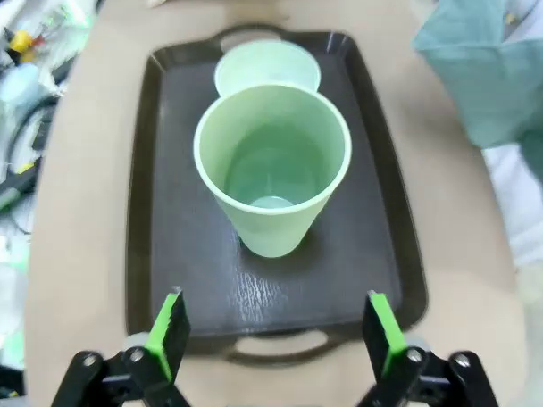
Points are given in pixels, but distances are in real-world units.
pixel <84, 124> distance from pixel <311, 126>:
339 mm
pixel <247, 127> distance from pixel <412, 239>:
194 mm
pixel <36, 347> distance from pixel <186, 202>:
255 mm
pixel <380, 72> distance to camera:
407 mm
